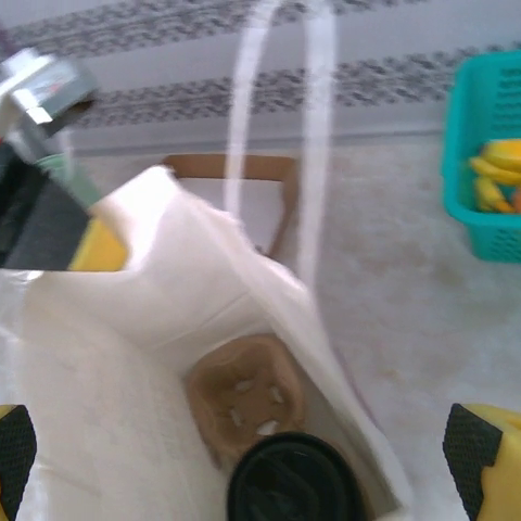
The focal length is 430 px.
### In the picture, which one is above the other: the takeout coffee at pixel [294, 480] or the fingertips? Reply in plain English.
In the picture, the fingertips are above the takeout coffee at pixel [294, 480].

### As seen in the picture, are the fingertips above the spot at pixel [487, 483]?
Yep.

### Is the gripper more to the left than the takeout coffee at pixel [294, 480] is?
Yep

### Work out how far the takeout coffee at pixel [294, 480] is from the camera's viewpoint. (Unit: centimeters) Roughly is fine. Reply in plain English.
Somewhere near 28 centimeters.

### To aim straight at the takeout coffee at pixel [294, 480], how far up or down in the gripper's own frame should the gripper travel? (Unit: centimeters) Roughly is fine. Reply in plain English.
Move 17 centimeters down.

